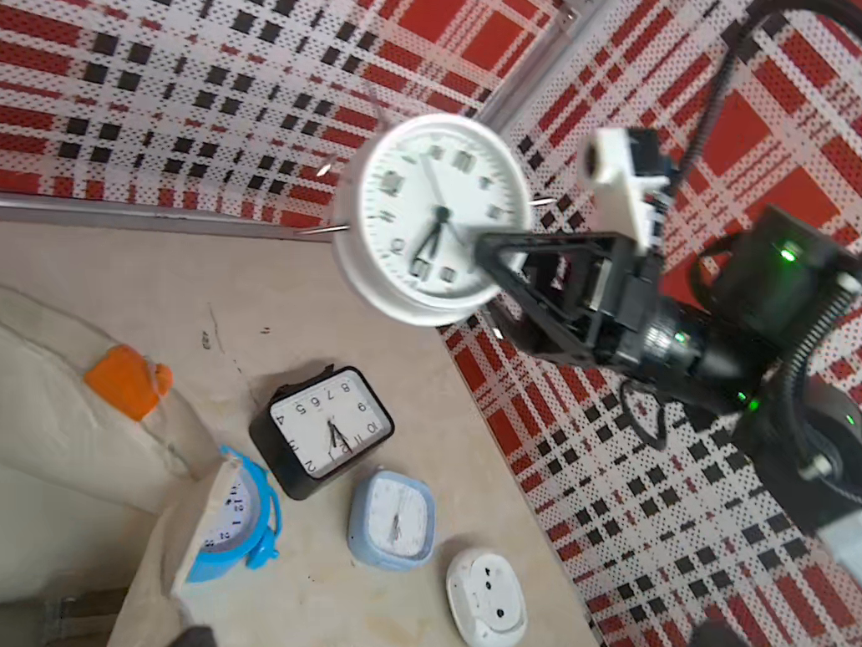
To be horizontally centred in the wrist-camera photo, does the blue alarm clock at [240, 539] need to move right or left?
right

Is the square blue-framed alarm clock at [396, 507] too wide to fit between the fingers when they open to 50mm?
Yep.

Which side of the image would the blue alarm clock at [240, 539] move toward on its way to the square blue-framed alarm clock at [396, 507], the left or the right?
right

